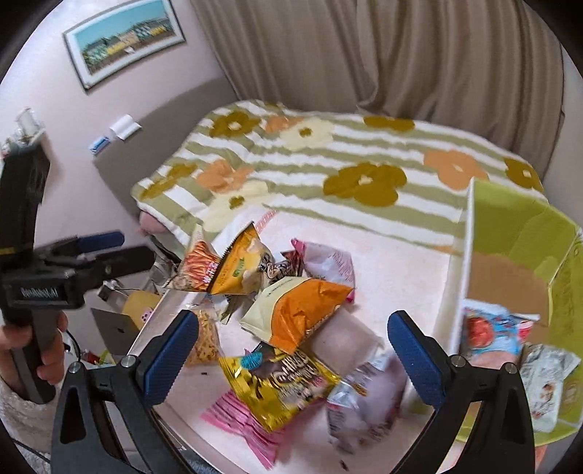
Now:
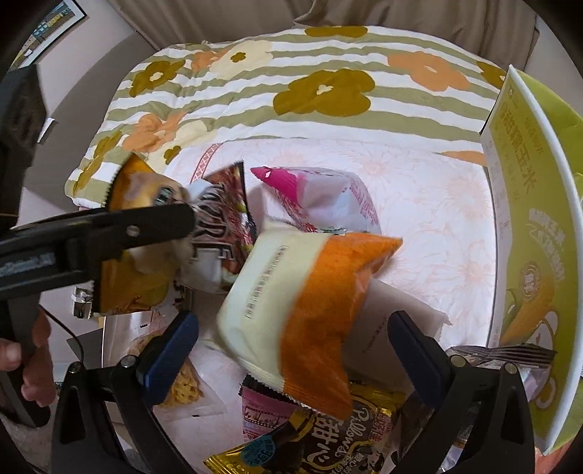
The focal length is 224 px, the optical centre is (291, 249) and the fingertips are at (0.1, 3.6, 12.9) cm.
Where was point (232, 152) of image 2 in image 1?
[283, 221]
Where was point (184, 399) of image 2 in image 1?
[205, 357]
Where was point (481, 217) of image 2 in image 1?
[433, 289]
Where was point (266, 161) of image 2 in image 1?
[302, 233]
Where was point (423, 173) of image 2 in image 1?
[398, 257]
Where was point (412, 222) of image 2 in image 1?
[379, 285]
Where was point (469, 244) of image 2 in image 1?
[418, 304]
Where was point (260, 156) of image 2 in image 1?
[300, 228]
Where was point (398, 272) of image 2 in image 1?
[361, 311]
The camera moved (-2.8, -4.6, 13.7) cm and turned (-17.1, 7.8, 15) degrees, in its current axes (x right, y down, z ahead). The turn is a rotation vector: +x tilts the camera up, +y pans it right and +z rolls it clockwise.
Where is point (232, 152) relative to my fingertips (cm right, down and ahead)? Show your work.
In image 1: (283, 221)
Lens distortion: small
With the camera's turn undone = (283, 221) rotated by (17.1, -7.8, -15) degrees = (233, 156)
Parallax in y = 156 - 152 = 4 px, too small to triangulate
Depth ~ 27.1 cm
Right of the camera ~ -7.8 cm
Down from the camera ~ -12.9 cm
Offset = (right, down, depth) - fingertips = (-7.8, -12.9, 27.1) - (0.1, 3.6, 12.9) = (-7.9, -16.5, 14.2) cm
Would the fingertips close on that exact spot? no
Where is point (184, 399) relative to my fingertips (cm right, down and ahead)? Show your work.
In image 1: (205, 357)
Lens distortion: too large to triangulate
Depth ~ 17.2 cm
Right of the camera ~ -10.9 cm
Down from the camera ~ 15.4 cm
Offset = (right, down, depth) - fingertips = (-10.9, 15.4, 17.2) - (0.1, 3.6, 12.9) = (-11.0, 11.8, 4.3) cm
Would the fingertips close on that exact spot? no
